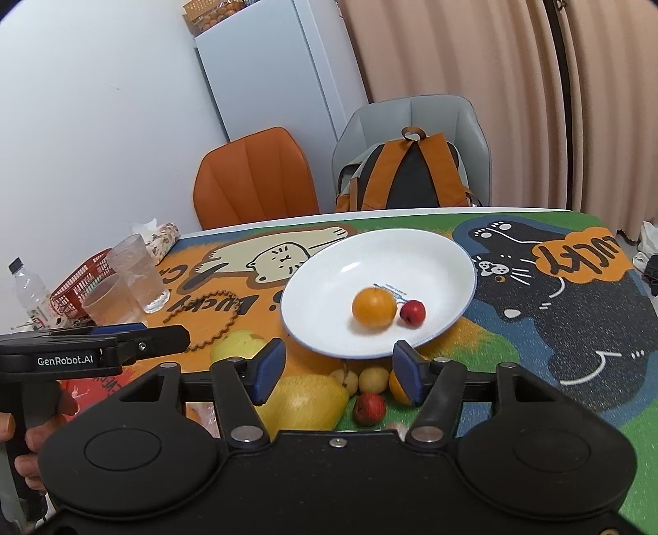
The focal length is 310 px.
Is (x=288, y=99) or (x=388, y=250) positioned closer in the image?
(x=388, y=250)

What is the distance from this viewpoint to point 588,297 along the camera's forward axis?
24.8 cm

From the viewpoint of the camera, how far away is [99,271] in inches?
24.18

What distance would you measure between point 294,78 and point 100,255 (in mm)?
890

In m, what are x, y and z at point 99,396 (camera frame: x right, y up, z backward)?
(-0.347, -0.183, -0.316)

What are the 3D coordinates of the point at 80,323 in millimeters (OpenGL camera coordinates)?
(-579, -117, -502)

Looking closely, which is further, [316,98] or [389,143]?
[316,98]

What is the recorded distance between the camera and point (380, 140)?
84.0 centimetres

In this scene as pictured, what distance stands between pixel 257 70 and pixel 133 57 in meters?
0.51

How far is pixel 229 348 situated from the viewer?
10.22 inches

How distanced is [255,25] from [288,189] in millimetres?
686

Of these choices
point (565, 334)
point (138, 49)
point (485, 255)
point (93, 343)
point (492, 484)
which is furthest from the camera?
point (138, 49)

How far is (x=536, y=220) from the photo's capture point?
0.39m

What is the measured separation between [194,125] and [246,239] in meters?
0.81

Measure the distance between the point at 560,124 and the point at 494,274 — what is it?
1301 millimetres

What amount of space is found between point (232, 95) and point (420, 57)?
87.0 centimetres

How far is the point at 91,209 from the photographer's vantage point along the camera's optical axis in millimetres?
701

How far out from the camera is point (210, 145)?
3.757 feet

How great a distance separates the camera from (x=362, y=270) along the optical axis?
38.1cm

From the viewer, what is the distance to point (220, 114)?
3.859ft

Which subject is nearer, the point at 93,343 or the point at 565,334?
the point at 93,343

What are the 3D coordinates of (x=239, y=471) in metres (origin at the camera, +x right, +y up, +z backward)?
(-0.018, -0.037, -0.045)

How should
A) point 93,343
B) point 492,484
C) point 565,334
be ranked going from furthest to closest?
point 565,334 > point 93,343 > point 492,484
